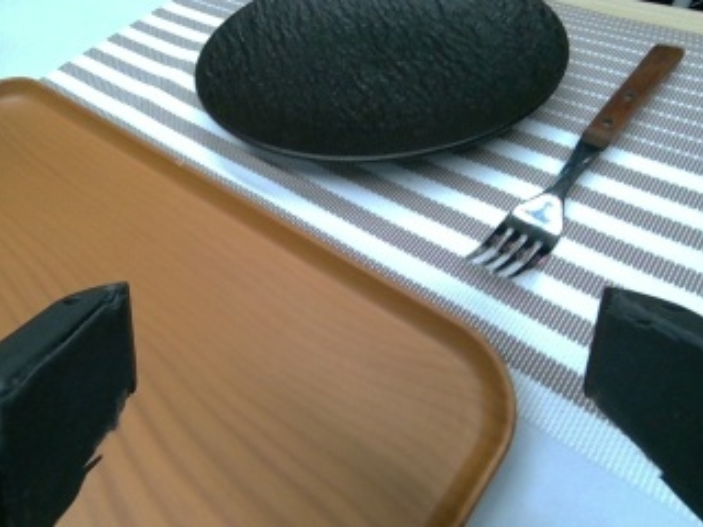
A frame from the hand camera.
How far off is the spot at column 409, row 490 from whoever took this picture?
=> It's about 14.9 centimeters away.
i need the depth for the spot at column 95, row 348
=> 7.1 centimeters or so.
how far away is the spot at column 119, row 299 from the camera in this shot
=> About 7.8 centimeters from the camera.
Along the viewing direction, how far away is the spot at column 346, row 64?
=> It's 29.1 centimeters away.
